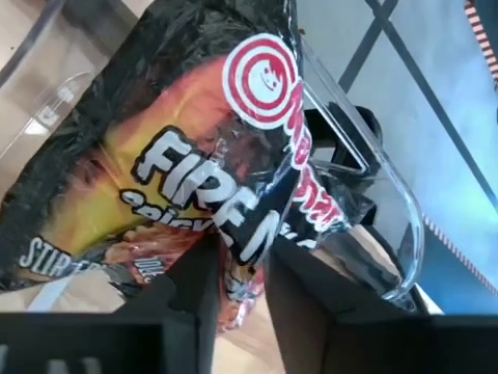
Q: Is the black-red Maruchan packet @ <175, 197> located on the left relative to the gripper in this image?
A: Yes.
